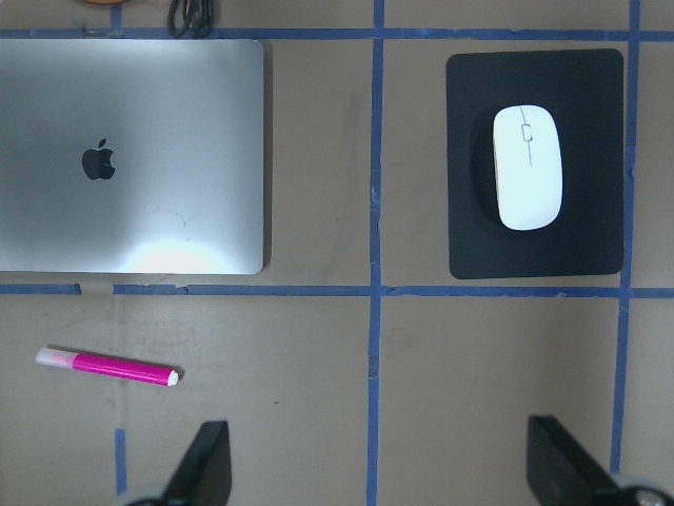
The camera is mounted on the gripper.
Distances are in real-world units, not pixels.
Prompt: Work out how far the spot at pixel column 75, row 307 is from the spot at pixel column 518, row 318.
Response: 427 millimeters

Prompt: how far away is the spot at pixel column 410, row 339 from the camera in this shot
Response: 472 millimeters

Prompt: Can you measure the spot at pixel column 201, row 207 to the spot at pixel column 410, row 339?
Response: 234 millimeters

Prompt: Distance from the spot at pixel column 270, row 372 to the spot at pixel column 167, row 143?
Response: 236 millimeters

Prompt: Depth to the spot at pixel column 270, row 372, please.
Response: 475 millimeters

